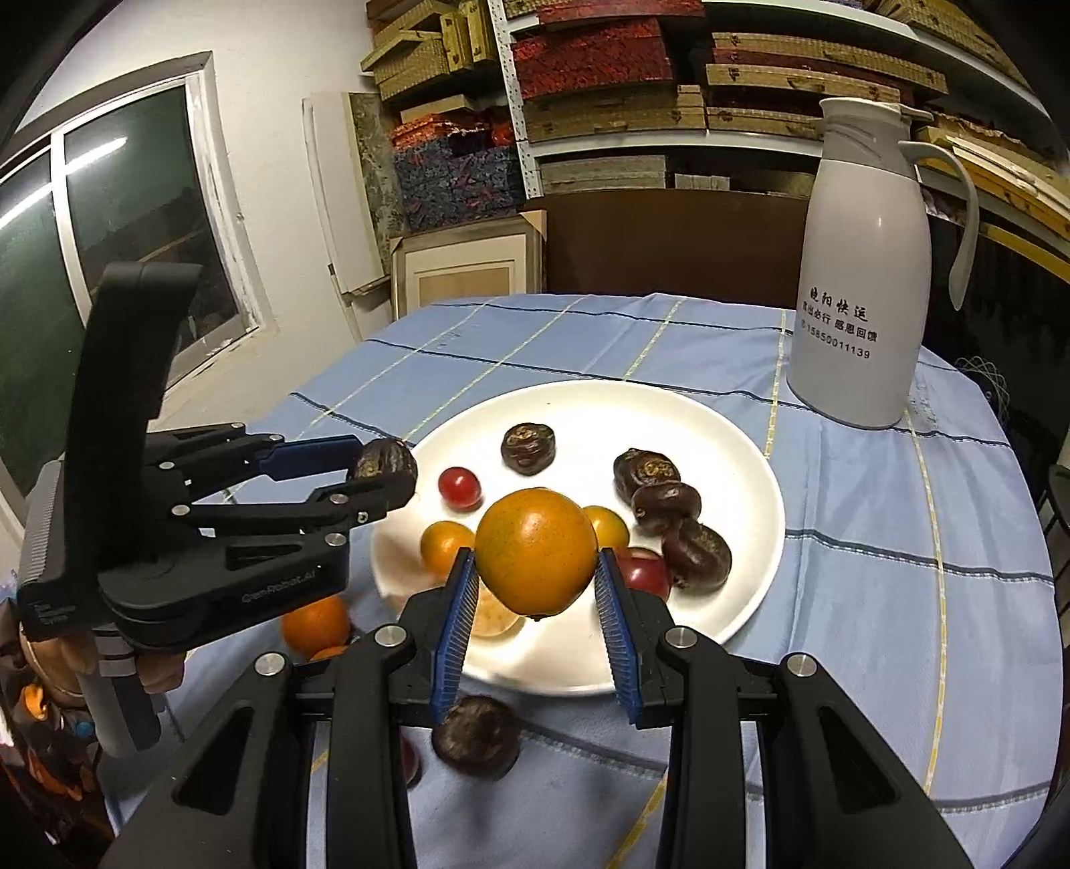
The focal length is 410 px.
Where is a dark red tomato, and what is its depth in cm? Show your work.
Location: (459, 486)
Endpoints: (447, 468), (473, 507)
Apparent span = √((473 - 447)² + (507 - 468)²) = 47 px
Physical span ≈ 3.2 cm
Distance = focal length · physical span / apparent span = 410 · 3.2 / 47 = 27.9 cm
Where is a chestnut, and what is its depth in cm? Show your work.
Location: (659, 505)
Endpoints: (634, 517), (697, 490)
Apparent span = √((697 - 634)² + (517 - 490)²) = 69 px
Physical span ≈ 3.8 cm
Distance = focal length · physical span / apparent span = 410 · 3.8 / 69 = 22.6 cm
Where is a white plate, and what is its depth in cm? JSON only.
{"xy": [596, 418], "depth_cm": 33.4}
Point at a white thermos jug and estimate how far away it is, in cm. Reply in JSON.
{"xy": [841, 336], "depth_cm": 26.8}
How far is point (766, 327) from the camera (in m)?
0.45
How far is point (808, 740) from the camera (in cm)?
4.2
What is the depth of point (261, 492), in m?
0.36
